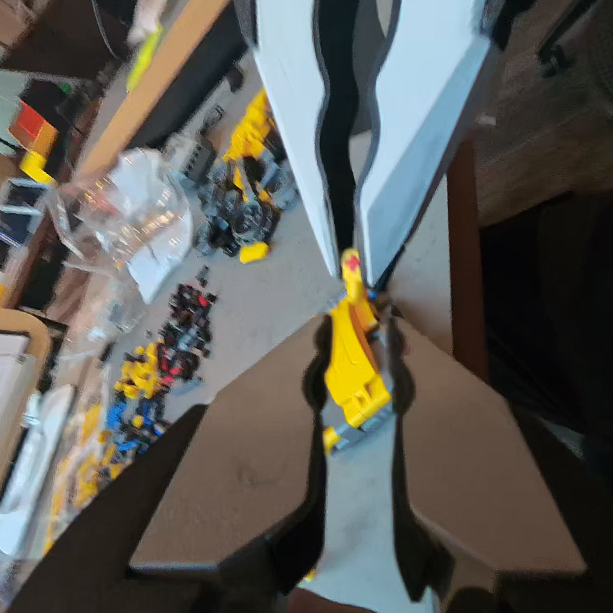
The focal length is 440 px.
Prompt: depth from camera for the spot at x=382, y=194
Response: Estimated at 115 mm.

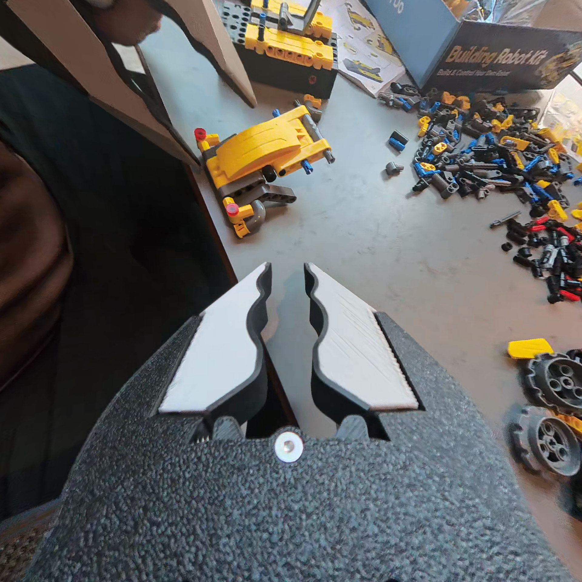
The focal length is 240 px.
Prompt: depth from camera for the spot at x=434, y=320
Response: Estimated at 175 mm.

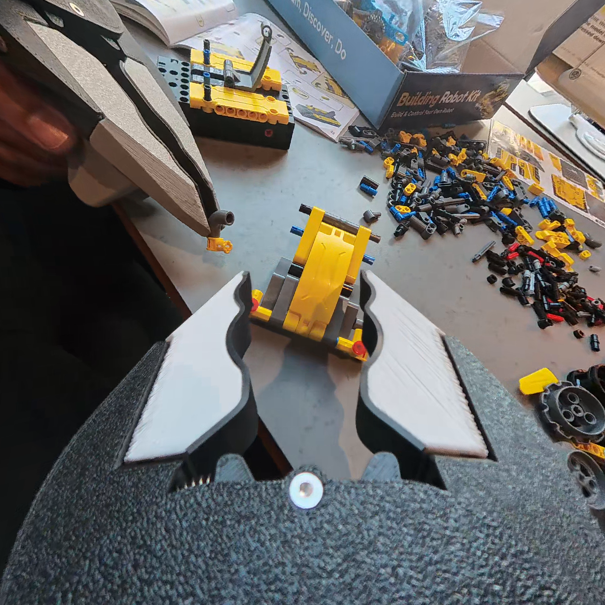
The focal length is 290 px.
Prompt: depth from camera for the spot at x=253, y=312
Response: Estimated at 164 mm.

